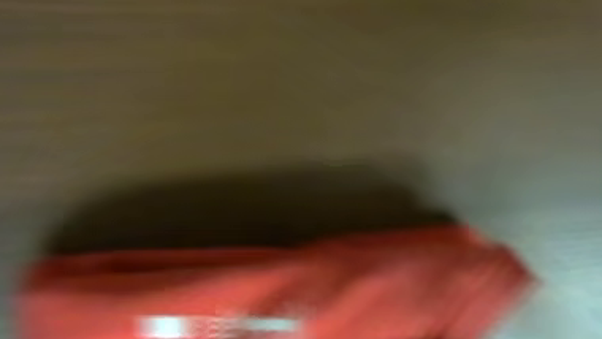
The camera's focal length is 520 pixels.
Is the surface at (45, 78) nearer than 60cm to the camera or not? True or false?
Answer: True.
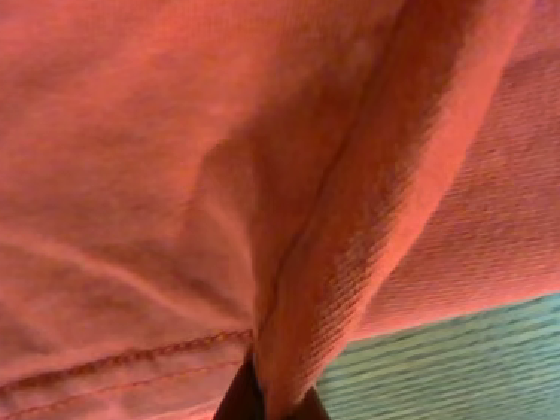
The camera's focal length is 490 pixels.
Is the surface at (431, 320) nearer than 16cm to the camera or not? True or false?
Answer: True.
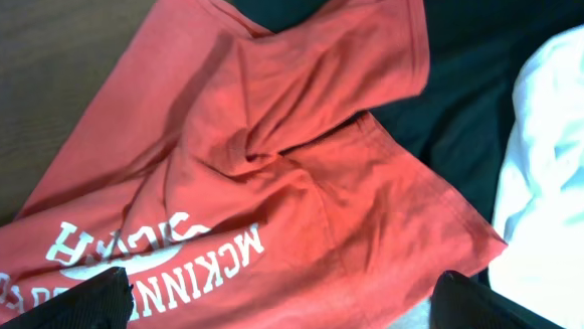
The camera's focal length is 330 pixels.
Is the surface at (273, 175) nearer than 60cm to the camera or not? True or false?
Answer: True.
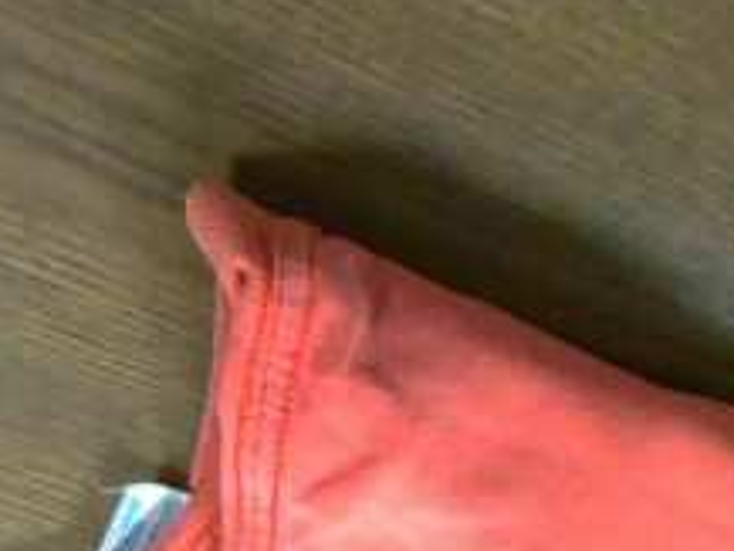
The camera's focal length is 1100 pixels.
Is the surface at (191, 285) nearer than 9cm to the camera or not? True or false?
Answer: False.
